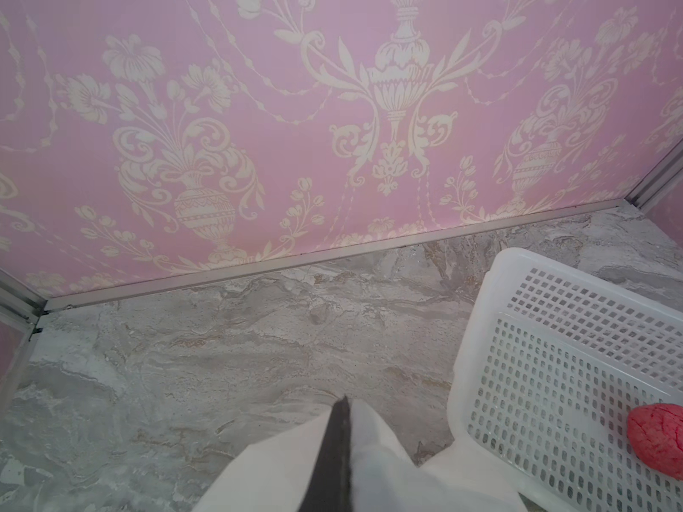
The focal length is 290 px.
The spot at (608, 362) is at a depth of 40.3 centimeters.
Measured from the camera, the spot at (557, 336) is 42.3 centimeters away.
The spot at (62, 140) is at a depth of 32.6 centimeters.
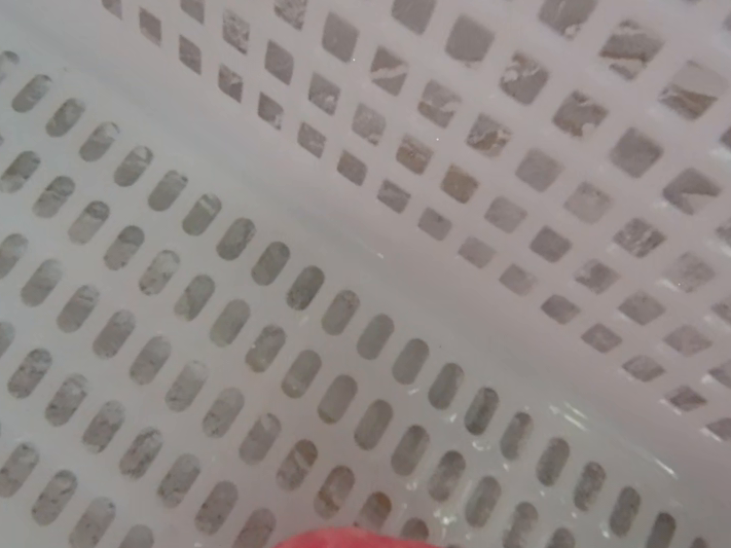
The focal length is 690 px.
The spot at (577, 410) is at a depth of 16.3 centimeters.
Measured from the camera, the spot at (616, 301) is 13.8 centimeters away.
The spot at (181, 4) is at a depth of 14.5 centimeters.
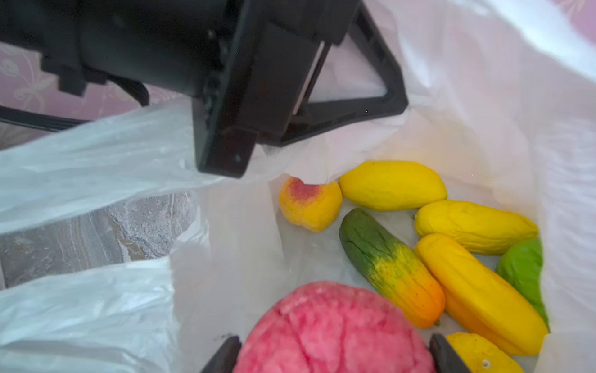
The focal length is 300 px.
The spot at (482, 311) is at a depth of 24.7 centimeters.
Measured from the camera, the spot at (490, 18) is 7.7 centimeters away.
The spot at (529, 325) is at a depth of 23.3 centimeters.
